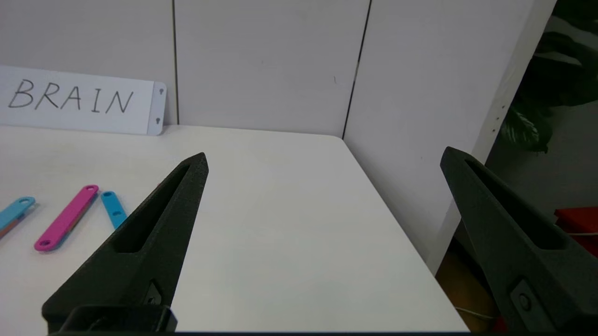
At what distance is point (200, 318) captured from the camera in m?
0.281

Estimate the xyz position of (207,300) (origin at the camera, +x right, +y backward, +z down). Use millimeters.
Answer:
(-93, -298, 127)

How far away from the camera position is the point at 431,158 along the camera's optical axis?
1.502 feet

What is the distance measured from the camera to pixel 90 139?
1.878 feet

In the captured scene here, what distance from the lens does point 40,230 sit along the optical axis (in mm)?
355

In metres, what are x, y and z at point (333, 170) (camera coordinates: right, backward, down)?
(0.063, -0.596, -0.003)

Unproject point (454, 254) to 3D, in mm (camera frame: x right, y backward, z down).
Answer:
(781, -1542, 419)

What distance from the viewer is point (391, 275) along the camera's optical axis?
0.362 m

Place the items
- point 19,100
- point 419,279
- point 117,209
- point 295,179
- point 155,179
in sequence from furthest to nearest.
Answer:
point 19,100
point 295,179
point 155,179
point 117,209
point 419,279

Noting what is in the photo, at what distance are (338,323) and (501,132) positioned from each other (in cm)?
63.2

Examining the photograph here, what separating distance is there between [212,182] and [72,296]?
0.444 m

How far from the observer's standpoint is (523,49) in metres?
0.334

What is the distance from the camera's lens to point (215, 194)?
1.540 ft

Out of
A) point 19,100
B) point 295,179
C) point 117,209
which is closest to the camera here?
point 117,209

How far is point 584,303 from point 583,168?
3.368 feet

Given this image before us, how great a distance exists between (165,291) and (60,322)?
0.026 m

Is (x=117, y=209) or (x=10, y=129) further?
(x=10, y=129)

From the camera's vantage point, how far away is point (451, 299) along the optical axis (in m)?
1.275

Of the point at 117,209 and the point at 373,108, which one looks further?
the point at 373,108

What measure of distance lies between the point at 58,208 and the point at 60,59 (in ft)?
1.244

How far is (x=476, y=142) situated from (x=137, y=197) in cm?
46.6

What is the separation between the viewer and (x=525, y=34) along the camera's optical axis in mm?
327
